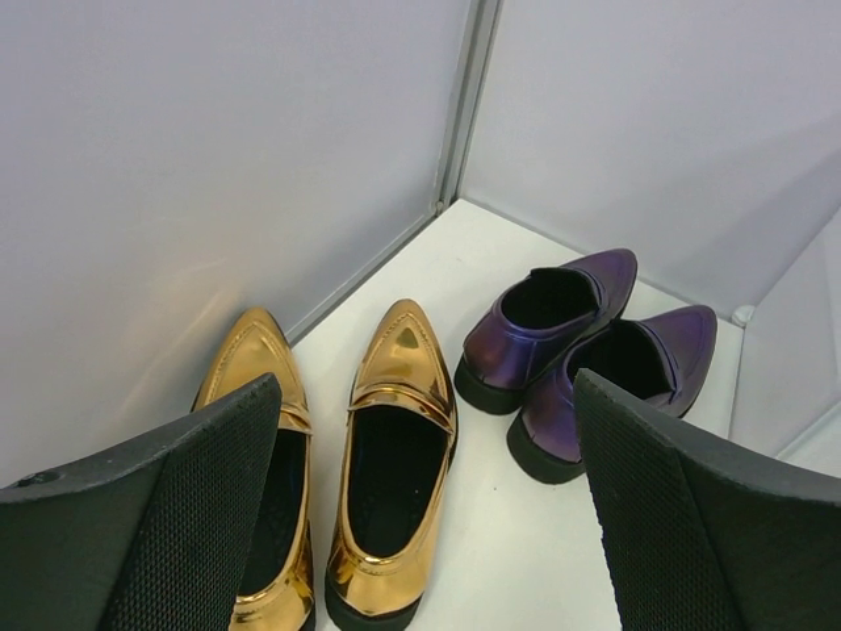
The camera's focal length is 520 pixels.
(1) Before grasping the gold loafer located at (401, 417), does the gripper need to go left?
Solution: Yes.
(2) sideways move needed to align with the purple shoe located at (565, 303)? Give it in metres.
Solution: Right 0.136 metres.
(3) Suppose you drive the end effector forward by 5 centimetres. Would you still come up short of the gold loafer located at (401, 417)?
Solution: Yes.
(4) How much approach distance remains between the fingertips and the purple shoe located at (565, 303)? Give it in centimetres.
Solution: Around 24.9 centimetres.
